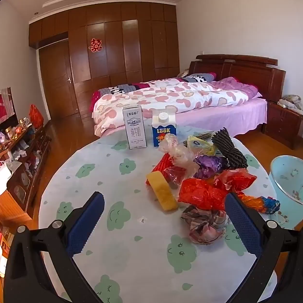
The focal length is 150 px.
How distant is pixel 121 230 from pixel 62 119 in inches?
152.49

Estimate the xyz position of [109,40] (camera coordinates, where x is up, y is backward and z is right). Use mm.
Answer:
(2444, -2549, -1006)

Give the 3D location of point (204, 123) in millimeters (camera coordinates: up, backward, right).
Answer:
(231, -1149, 432)

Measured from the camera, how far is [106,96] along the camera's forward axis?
1.373m

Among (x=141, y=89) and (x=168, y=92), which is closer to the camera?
(x=168, y=92)

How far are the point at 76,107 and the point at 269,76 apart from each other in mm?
4051

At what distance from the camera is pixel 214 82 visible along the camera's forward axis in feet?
5.894

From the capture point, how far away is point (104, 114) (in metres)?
1.074

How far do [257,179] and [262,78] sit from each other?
2.058 meters

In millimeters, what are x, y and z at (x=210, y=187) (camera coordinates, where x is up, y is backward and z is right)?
(-56, -212, 90)

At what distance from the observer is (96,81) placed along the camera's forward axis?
2.939 meters

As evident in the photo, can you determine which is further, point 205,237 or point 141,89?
point 141,89

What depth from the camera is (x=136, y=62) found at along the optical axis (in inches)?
120.39

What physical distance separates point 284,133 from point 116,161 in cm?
198.8

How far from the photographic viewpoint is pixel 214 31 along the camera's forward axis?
204.5 cm

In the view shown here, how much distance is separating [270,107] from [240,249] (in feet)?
6.584

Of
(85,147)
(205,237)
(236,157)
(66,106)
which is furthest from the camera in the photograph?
(66,106)

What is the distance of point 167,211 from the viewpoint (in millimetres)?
261

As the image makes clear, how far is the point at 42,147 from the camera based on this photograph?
5.308 ft

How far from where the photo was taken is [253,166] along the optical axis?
0.314 m

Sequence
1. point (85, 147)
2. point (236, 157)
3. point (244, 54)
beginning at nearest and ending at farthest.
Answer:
point (236, 157) → point (85, 147) → point (244, 54)

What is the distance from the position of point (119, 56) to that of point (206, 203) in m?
3.561

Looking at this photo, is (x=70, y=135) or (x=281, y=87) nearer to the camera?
(x=281, y=87)
